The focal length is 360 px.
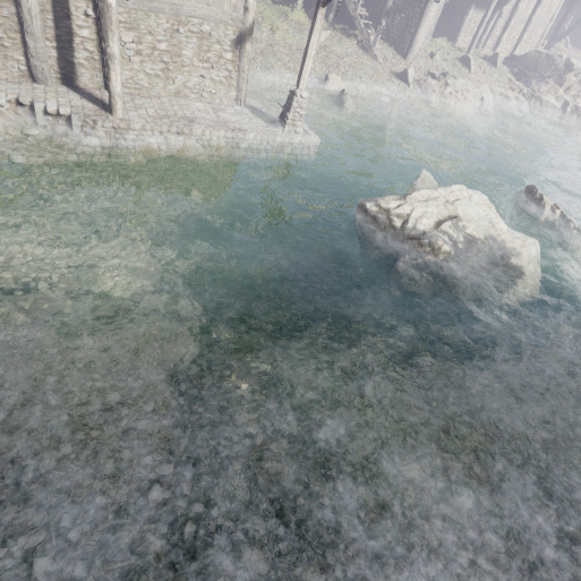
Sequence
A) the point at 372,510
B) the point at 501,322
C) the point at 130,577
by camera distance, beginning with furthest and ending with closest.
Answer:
the point at 501,322
the point at 372,510
the point at 130,577

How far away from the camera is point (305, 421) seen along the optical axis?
7157 mm

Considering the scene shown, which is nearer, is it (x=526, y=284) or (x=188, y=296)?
(x=188, y=296)

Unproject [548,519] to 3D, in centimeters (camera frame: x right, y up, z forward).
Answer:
(465, -413, 650)

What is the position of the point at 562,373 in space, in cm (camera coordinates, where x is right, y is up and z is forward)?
(738, -225, 980)

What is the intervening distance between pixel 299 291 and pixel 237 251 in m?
2.22

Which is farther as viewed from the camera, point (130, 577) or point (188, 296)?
point (188, 296)

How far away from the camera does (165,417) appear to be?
6654 millimetres

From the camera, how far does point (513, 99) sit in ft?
87.2

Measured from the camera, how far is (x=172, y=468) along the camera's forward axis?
6.03m

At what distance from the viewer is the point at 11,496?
535cm

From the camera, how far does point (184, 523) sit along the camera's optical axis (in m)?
5.50

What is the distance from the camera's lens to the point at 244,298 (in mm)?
9302

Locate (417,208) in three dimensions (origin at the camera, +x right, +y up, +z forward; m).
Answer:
(4.04, 2.59, 11.54)

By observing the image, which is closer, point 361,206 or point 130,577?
point 130,577

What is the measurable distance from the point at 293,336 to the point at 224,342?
5.44 ft

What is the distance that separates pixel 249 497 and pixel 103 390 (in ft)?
11.0

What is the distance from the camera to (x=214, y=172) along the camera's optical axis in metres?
13.1

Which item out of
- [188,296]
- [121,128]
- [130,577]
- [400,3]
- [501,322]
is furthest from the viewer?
[400,3]

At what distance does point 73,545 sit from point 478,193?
49.9 feet

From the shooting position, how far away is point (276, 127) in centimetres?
1498

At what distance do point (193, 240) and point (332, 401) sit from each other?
236 inches

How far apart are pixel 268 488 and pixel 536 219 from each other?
14767 mm
